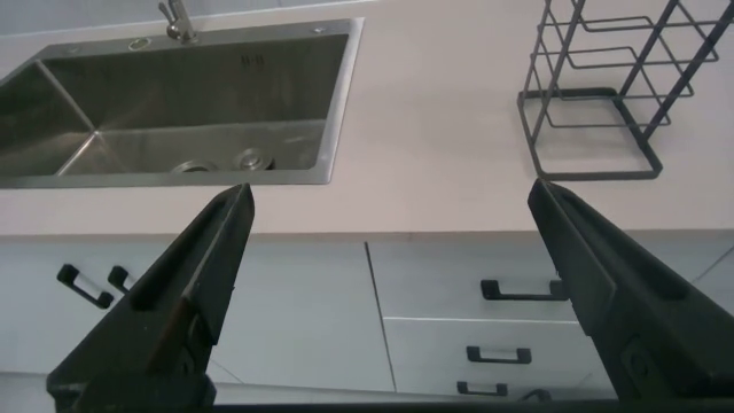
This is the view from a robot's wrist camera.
The range from the camera to the spot at pixel (496, 270) is 40.4cm.
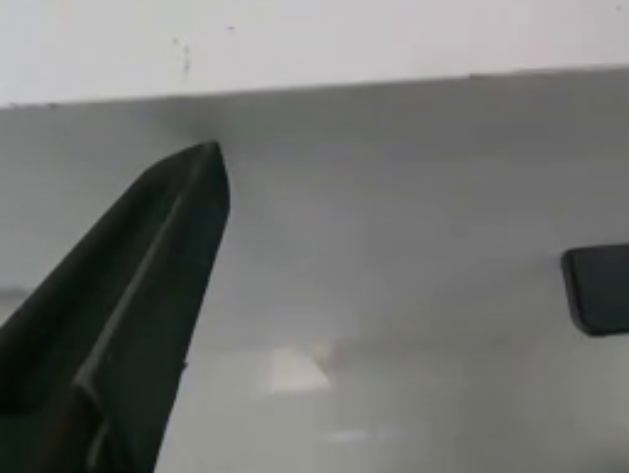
The range from the camera to the spot at pixel (554, 150) is 13.4cm.
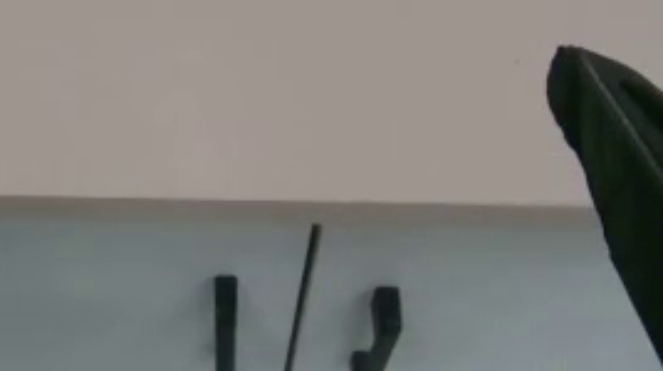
The range from the camera to the spot at pixel (392, 221) is 34.5cm.
